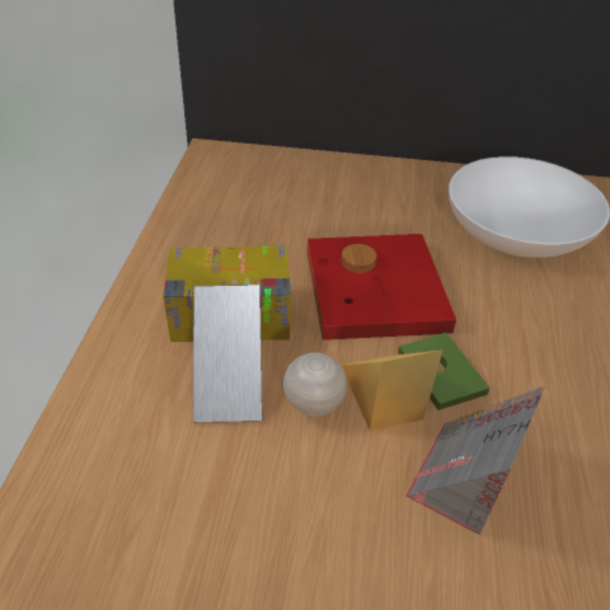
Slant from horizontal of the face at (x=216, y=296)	32°
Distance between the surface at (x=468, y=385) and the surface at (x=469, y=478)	14 centimeters
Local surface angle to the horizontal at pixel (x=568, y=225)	33°
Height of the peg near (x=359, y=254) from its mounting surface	1 centimeter
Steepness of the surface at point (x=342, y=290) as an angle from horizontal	0°
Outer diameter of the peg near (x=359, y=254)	4 centimeters
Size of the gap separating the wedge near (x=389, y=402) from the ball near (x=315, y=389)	1 centimeter
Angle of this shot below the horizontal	44°
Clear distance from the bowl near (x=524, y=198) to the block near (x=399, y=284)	4 centimeters
